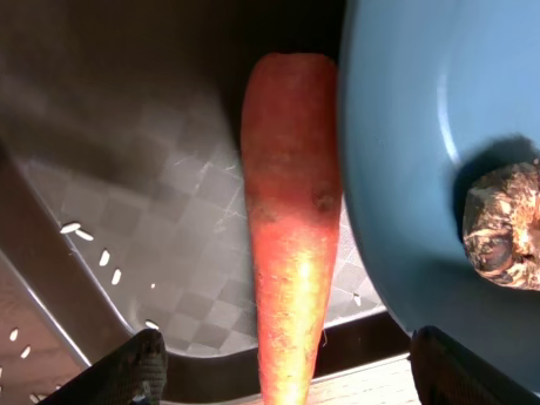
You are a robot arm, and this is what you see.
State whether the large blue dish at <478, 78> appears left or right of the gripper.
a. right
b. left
a.
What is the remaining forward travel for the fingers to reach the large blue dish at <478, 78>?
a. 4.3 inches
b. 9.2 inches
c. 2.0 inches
c.
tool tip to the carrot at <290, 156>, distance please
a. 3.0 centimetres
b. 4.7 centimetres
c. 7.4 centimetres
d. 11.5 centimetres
b.
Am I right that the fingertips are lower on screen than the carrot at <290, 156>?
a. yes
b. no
a.
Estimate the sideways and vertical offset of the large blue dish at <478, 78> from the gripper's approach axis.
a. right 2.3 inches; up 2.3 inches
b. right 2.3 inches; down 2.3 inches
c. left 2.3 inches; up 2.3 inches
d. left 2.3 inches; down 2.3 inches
a.
